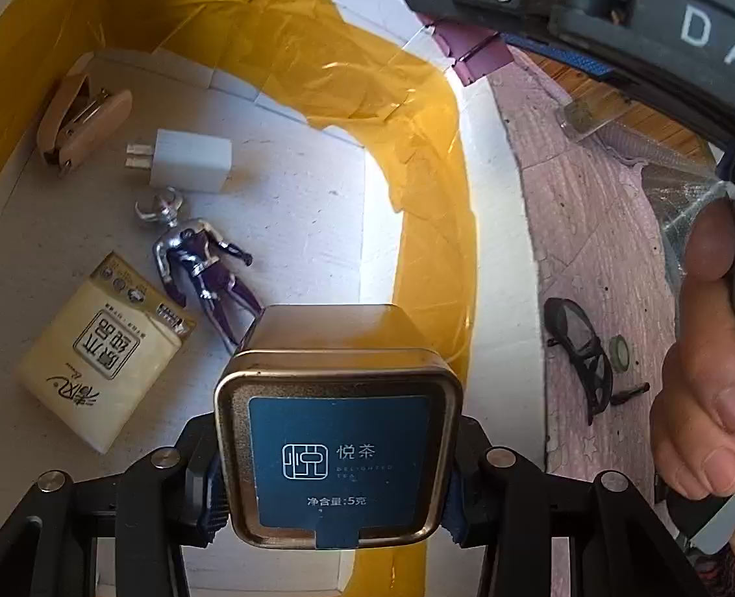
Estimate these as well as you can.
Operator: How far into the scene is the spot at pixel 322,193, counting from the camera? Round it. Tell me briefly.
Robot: Looks like 25 cm.
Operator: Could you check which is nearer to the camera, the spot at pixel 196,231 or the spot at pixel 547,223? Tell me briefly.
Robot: The spot at pixel 196,231, by the look of it.
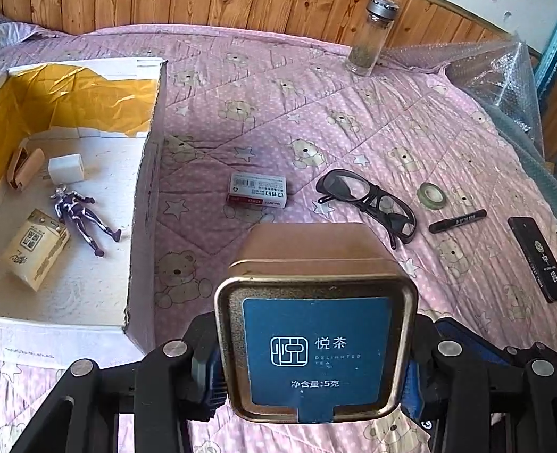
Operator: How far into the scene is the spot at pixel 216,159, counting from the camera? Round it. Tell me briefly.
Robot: Looks like 42 cm.
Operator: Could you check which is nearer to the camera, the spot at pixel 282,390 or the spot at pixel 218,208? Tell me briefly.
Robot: The spot at pixel 282,390, by the look of it.
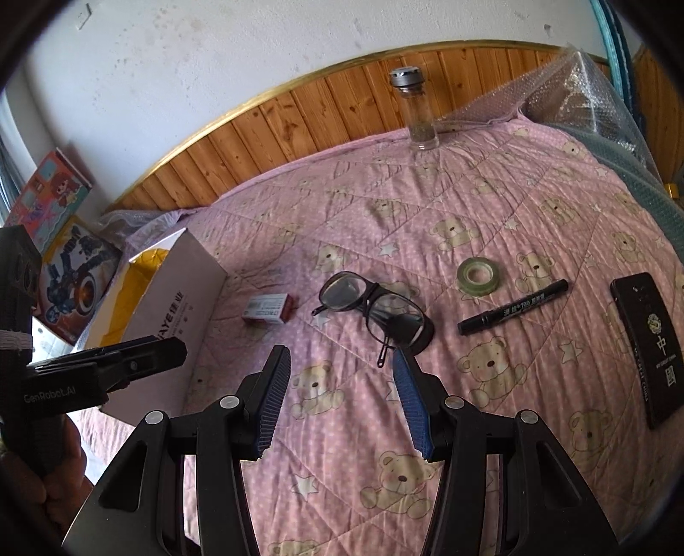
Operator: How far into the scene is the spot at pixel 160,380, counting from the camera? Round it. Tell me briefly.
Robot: Looks like 27 cm.
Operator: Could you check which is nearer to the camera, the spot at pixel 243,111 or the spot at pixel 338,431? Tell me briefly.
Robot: The spot at pixel 338,431, by the look of it.
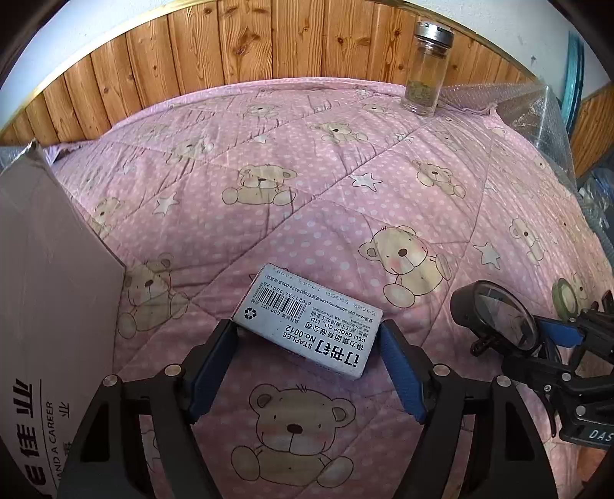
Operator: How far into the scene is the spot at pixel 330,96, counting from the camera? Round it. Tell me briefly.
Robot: Looks like 33 cm.
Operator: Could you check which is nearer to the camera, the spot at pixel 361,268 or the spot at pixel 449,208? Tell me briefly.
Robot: The spot at pixel 361,268, by the look of it.
